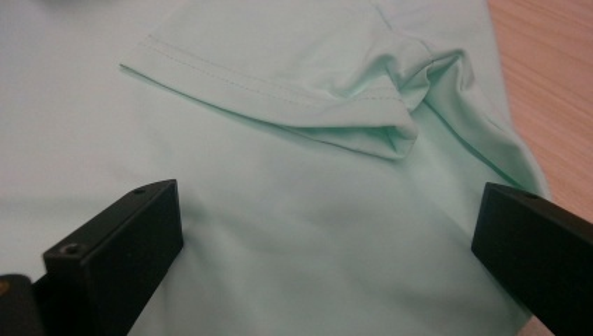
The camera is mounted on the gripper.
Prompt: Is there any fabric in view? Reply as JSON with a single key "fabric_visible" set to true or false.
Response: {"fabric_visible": true}

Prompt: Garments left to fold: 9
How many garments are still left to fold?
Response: 9 garments

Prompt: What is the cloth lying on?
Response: The cloth is lying on a surface that looks like wood.

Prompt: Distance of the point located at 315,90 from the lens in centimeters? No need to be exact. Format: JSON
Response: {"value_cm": 11}

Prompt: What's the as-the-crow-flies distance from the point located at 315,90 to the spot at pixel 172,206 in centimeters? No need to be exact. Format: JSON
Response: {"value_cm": 6}

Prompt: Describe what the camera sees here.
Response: A pale mint-green piece of cloth with a stitched, folded edge lies on a wood-look surface, with black gripper fingers at the left and right.

